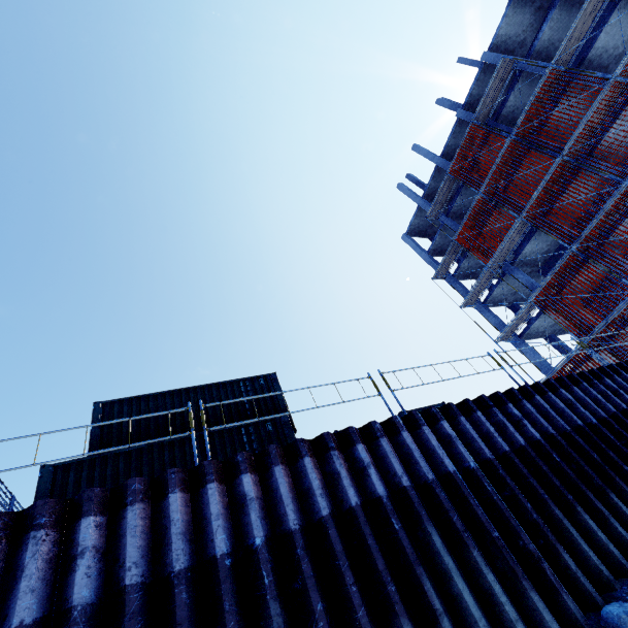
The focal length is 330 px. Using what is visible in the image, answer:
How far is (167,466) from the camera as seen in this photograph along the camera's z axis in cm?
829

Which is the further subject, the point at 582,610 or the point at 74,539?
the point at 582,610

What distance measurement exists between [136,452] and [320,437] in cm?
550

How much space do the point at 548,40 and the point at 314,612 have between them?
33.6 metres

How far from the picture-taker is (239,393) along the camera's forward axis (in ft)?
39.3

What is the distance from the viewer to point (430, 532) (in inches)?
196

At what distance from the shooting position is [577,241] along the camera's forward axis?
1946 cm

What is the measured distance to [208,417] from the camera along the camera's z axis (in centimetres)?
1102

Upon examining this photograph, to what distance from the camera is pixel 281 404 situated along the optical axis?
1197 cm

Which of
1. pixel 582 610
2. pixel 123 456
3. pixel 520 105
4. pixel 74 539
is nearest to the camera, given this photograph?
pixel 74 539

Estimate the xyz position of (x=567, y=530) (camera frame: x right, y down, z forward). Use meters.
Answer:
(4.23, 3.61, 5.54)

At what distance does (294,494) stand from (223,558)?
125 cm

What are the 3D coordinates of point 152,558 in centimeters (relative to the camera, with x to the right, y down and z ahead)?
(-201, 302, 409)

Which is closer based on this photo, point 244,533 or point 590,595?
point 244,533

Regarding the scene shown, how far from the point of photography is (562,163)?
20.5 metres

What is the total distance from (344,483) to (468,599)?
2.10 m

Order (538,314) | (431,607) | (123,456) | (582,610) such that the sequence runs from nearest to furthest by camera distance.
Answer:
(431,607), (582,610), (123,456), (538,314)

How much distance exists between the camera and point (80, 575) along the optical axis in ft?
12.2

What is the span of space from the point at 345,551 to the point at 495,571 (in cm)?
233

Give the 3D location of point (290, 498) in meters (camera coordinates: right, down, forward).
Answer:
(-0.35, 2.71, 4.87)

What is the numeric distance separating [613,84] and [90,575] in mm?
28007

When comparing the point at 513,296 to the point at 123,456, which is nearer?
the point at 123,456

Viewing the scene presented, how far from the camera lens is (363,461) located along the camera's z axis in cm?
559
